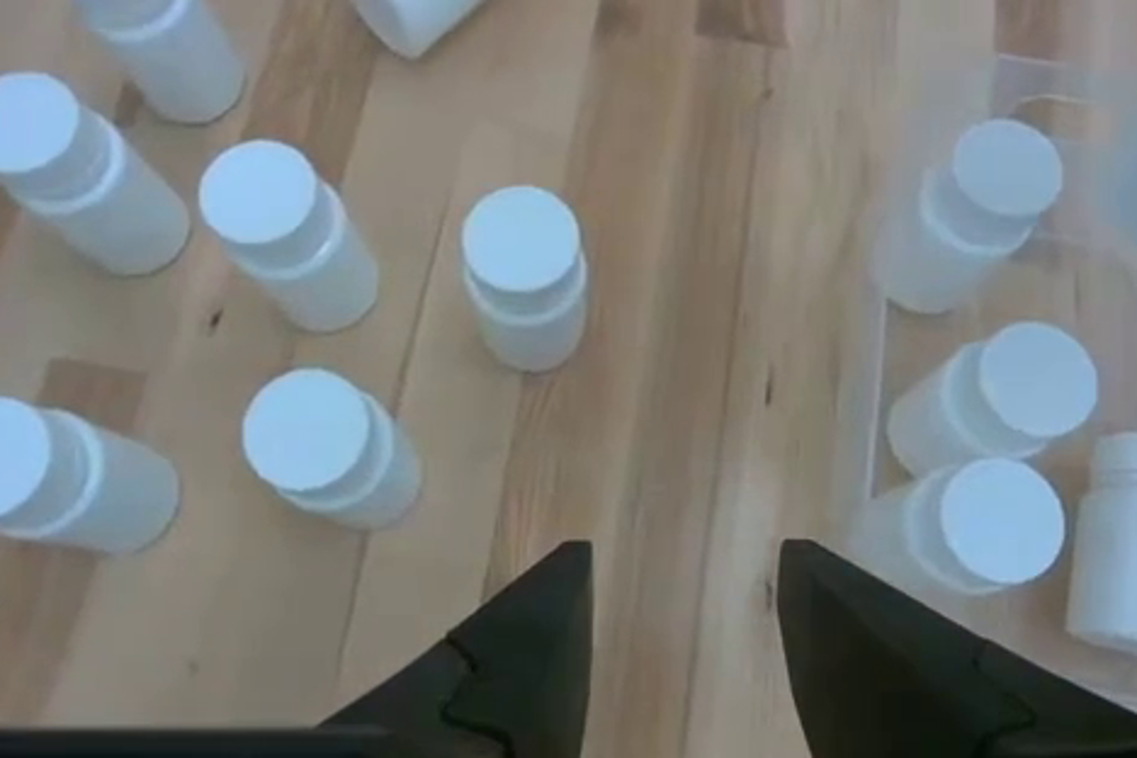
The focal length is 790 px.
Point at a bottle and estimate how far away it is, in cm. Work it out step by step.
Pixel: (61, 161)
Edges: (37, 214), (116, 132)
Size in pixels = √((116 - 37)² + (214 - 132)²) = 114 px
Physical size ≈ 3.7 cm
Distance from the camera = focal length · physical size / size in pixels = 790 · 3.7 / 114 = 25.6 cm
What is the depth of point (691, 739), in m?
0.273
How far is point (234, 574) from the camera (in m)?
0.280
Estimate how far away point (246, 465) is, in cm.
28.9
